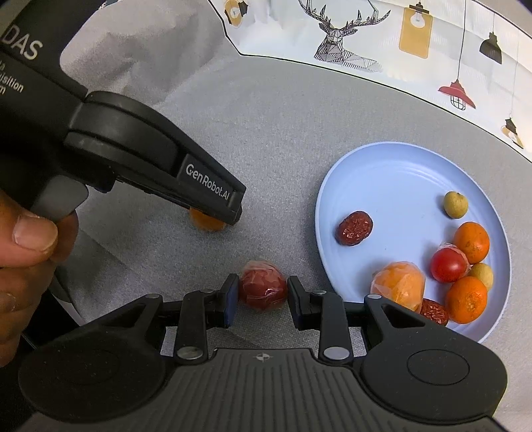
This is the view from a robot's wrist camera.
Q1. The dark red date at 357,225 width? Answer in centimetres.
A1. To fit around the dark red date at 357,225, the fingers should spread 2.1 cm.

Q2. the depth at the orange fruit at 466,299? Answer in centimetres.
A2. Seen from the camera, the orange fruit at 466,299 lies at a depth of 13.1 cm.

